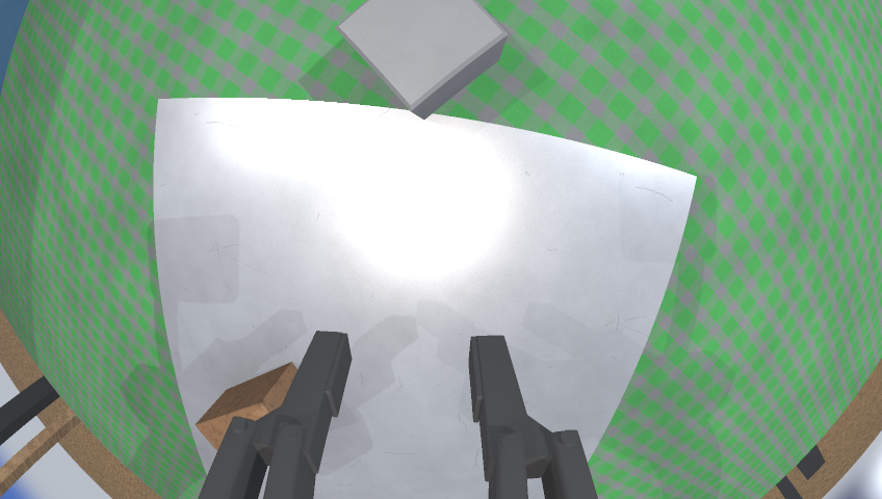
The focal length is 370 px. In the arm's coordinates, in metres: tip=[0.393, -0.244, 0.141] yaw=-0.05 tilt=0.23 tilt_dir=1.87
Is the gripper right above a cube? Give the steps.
Cube: at (424, 47)
Spot straight below the gripper: (425, 292)
Error right in the image ≈ 0.003 m
Error up in the image ≈ 0.099 m
Image right, in the arm's axes = (cos(yaw), sin(yaw)) = (cos(-0.05), sin(-0.05)) = (0.999, -0.050)
Image up, in the arm's axes = (-sin(yaw), cos(yaw)) = (0.050, 0.999)
Move = error right * image right + error up * image up = 0.003 * (0.999, -0.050) + 0.099 * (0.050, 0.999) = (0.008, 0.099) m
Target = tip + move = (0.393, -0.244) + (0.008, 0.099) = (0.401, -0.145) m
Distance to move = sqrt(0.008^2 + 0.099^2) = 0.099 m
Lined up (within 0.02 m)? 0.099 >= 0.02, so no
